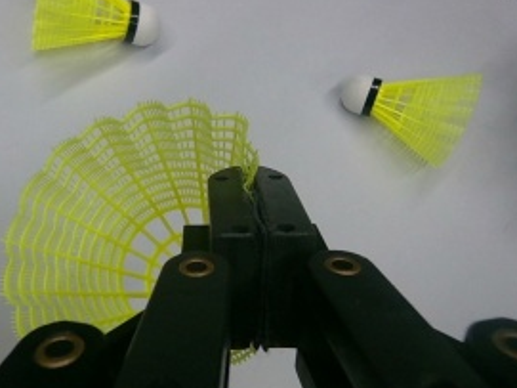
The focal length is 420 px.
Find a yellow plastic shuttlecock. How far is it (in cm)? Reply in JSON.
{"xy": [82, 16], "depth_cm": 25.0}
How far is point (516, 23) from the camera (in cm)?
36.3
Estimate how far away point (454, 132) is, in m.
0.264
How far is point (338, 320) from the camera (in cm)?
6.5
